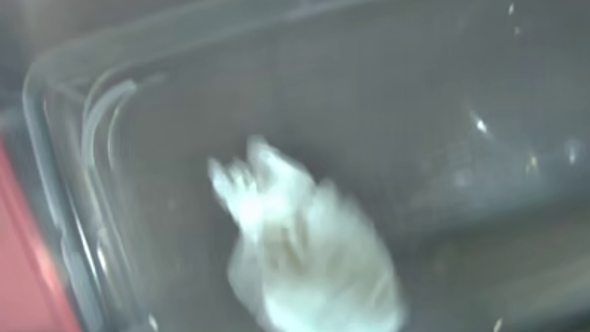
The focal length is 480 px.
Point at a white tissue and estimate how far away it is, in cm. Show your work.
Location: (312, 270)
Opposite edges: (242, 300), (357, 207)
Span in the image = √((357 - 242)² + (300 - 207)²) = 148 px
True span ≈ 6.2 cm
Distance = focal length × true span / span in the image = 480 × 6.2 / 148 = 20.1 cm
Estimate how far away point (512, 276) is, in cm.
20.9
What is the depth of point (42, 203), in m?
0.184
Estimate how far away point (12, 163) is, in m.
0.180
